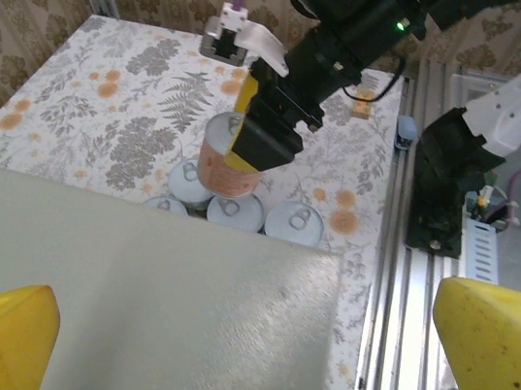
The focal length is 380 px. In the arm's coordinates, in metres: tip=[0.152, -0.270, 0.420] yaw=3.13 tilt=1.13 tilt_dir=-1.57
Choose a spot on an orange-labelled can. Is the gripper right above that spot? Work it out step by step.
Orange-labelled can: pixel (223, 179)
Where the gripper would land: (250, 350)
Error right in the picture ≈ -0.027 m
Error up in the picture ≈ 0.201 m
Picture right, in the arm's axes = (cos(yaw), sin(yaw)) = (cos(3.13), sin(3.13)) = (-1.000, 0.012)
Picture up, in the arm's axes = (-sin(yaw), cos(yaw)) = (-0.012, -1.000)
Move = error right × picture right + error up × picture up = -0.027 × (-1.000, 0.012) + 0.201 × (-0.012, -1.000) = (0.025, -0.201) m
New position = tip + move = (0.152, -0.270) + (0.025, -0.201) = (0.177, -0.471) m
Distance to move = √(0.025² + (-0.201)²) = 0.203 m
Lined up (within 0.02 m)? 0.203 ≥ 0.02, so no
